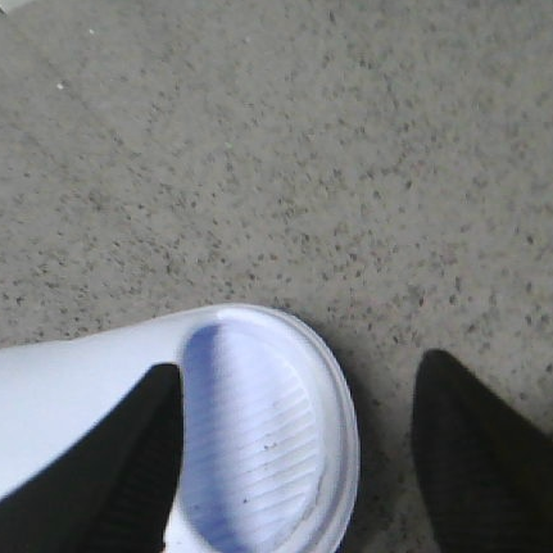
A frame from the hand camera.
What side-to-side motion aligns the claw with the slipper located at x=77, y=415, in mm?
left: 67 mm
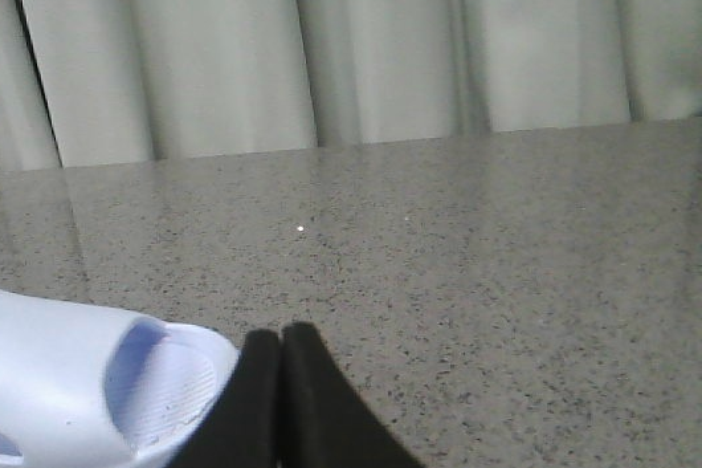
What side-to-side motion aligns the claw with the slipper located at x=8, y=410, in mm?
left: 92 mm
